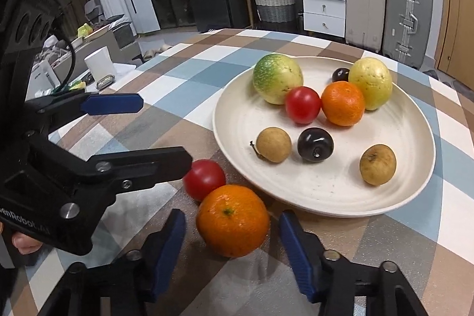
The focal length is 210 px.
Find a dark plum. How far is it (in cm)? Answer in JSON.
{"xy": [316, 144], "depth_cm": 13.8}
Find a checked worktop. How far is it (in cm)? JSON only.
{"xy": [239, 303], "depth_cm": 10.3}
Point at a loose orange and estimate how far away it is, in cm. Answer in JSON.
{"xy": [233, 220], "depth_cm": 10.5}
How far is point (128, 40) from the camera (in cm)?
142.7
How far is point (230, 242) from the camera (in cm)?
10.5
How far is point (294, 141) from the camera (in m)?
0.171
